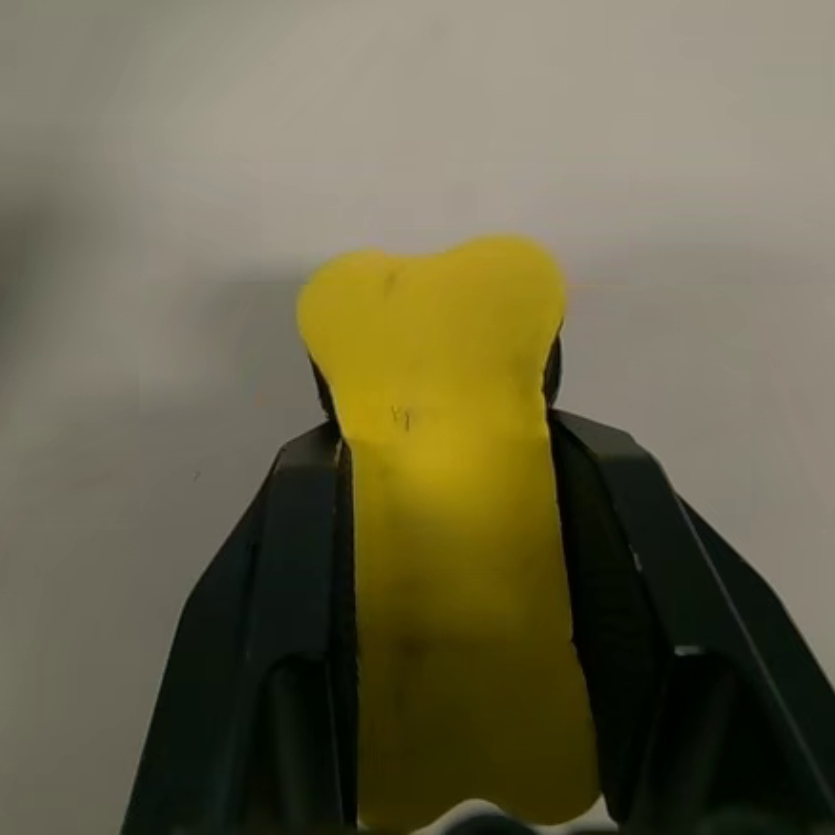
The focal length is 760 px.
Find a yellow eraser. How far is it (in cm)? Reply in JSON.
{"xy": [449, 492], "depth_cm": 8.6}
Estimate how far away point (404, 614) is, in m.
0.081
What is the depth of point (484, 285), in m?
0.095
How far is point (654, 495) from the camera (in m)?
0.074
